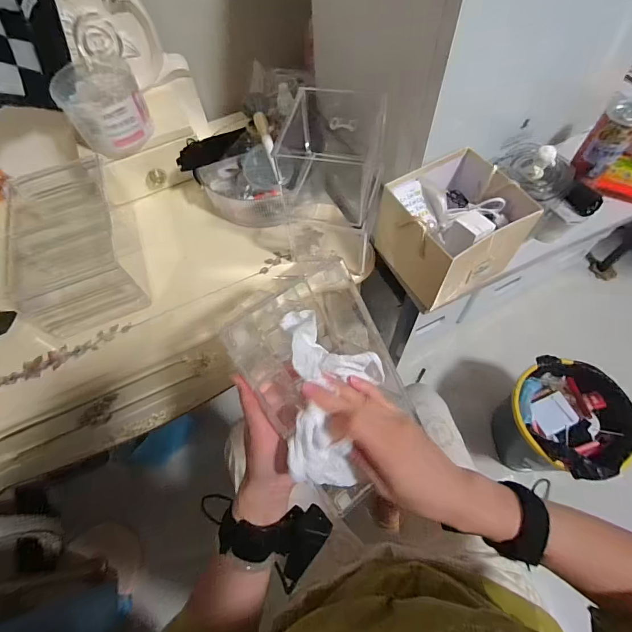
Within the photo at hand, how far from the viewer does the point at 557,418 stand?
0.882 meters

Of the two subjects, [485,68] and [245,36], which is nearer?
[485,68]

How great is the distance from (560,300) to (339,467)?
1464 mm

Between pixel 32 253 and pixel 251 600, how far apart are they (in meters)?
0.528

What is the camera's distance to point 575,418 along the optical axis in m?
0.877

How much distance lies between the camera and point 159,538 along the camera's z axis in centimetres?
104.3

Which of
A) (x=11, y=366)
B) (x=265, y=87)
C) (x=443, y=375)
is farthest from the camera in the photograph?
(x=443, y=375)

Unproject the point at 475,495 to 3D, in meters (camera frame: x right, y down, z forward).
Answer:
(0.135, 0.152, 0.306)

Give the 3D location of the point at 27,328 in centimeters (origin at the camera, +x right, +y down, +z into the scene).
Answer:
(-42.6, 1.9, 53.4)

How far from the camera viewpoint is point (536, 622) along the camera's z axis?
0.446 meters

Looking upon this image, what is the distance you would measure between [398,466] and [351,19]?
0.518 meters

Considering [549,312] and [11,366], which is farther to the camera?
[549,312]

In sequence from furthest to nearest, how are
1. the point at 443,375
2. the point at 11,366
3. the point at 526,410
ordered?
the point at 443,375 → the point at 526,410 → the point at 11,366

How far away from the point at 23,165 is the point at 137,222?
223mm

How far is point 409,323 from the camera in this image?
875 mm

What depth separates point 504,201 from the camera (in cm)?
45.4

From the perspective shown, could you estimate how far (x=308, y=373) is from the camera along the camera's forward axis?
12.26 inches

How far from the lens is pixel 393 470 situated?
29.5 centimetres

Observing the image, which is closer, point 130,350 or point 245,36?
point 130,350

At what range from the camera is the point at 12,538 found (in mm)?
836

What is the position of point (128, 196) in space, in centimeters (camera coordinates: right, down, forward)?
(-31.7, -20.3, 61.3)

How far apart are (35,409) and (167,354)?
0.582 feet

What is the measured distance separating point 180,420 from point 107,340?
0.679 meters
